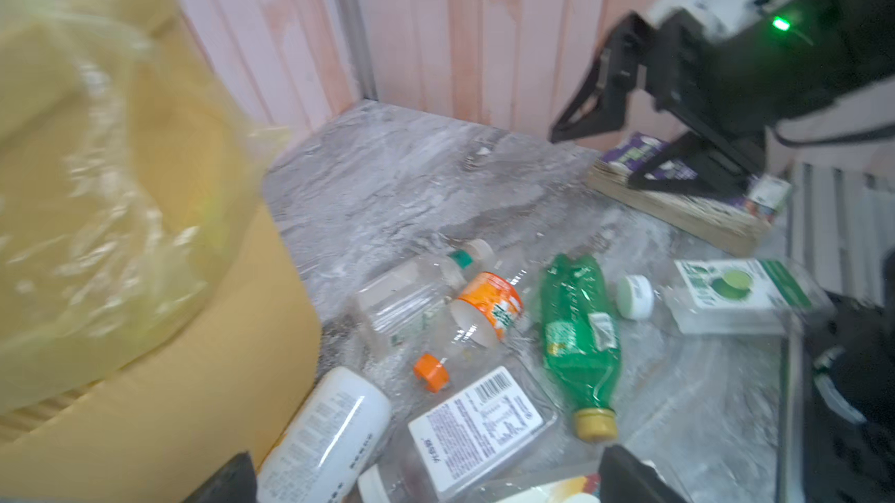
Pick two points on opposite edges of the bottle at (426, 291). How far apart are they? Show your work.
Actual size ≈ 5.8 cm
Endpoints: (406, 262), (438, 309)
Apparent size = √((438 − 406)² + (309 − 262)²) = 57 px
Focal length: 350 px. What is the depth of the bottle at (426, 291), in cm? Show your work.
Distance = focal length × actual size ÷ apparent size = 350 × 5.8 ÷ 57 = 35.6 cm
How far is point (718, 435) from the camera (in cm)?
28.0
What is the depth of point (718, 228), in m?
0.392
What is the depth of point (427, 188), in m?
0.515
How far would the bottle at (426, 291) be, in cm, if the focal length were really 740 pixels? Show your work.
Distance = focal length × actual size ÷ apparent size = 740 × 5.8 ÷ 57 = 75.3 cm
